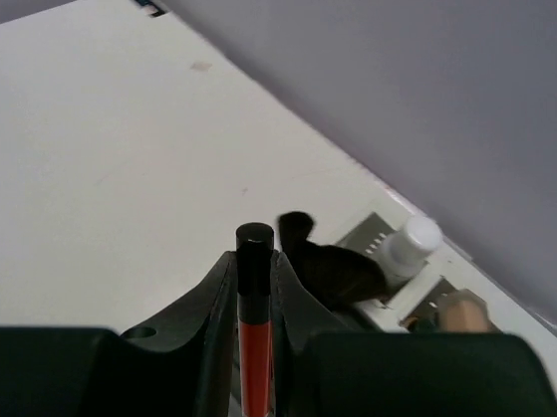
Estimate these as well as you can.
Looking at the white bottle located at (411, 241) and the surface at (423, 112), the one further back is the surface at (423, 112).
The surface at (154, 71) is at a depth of 651 mm.
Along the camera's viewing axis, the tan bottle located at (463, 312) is 340 mm out.
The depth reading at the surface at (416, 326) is 384 mm.
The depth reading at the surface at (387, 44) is 496 mm.
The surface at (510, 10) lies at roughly 386 mm from the camera.
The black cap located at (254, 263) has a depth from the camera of 133 mm.
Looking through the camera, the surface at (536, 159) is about 445 mm away.
